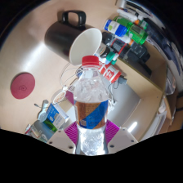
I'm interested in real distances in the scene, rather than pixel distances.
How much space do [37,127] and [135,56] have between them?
2.793ft

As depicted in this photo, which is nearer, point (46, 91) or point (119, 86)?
point (46, 91)

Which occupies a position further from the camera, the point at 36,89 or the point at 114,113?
the point at 114,113

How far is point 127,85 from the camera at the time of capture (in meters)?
0.649

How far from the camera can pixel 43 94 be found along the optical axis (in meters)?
0.253

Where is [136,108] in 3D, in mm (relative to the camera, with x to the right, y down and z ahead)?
(383, 149, 521)

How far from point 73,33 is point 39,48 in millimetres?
102

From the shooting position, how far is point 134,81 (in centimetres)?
43.5

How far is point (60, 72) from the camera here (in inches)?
10.29

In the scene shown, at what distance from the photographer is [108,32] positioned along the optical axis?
10.06 inches

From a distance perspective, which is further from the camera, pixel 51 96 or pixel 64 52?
pixel 51 96

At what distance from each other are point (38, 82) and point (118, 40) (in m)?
0.441

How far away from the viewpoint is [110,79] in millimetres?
455

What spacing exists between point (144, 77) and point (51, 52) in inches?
18.09

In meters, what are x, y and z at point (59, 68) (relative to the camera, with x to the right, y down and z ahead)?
(-0.122, -0.085, 0.236)

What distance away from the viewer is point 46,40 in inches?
4.00

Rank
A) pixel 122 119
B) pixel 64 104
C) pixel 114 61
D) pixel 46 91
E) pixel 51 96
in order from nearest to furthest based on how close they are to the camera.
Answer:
pixel 46 91
pixel 51 96
pixel 114 61
pixel 64 104
pixel 122 119

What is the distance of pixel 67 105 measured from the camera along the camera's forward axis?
1.684 ft

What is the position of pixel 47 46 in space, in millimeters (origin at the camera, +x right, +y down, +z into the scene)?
(-108, -108, 122)

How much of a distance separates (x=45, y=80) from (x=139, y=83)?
1.709 feet

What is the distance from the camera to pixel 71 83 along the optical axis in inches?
16.08

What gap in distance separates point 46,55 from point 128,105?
708mm

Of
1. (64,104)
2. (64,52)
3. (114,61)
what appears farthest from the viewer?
(64,104)
